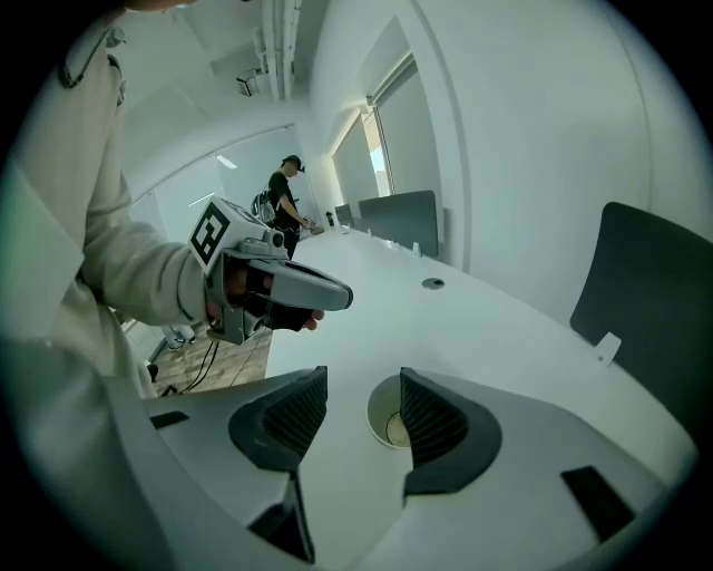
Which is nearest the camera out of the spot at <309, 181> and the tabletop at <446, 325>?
the tabletop at <446, 325>
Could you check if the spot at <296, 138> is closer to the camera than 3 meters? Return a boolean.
true
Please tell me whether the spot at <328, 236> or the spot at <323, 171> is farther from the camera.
the spot at <323, 171>
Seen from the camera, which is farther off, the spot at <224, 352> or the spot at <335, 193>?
the spot at <335, 193>
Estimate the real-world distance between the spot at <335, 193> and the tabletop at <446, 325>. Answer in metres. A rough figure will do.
2.4 meters
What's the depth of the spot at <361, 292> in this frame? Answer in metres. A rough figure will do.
0.5 meters
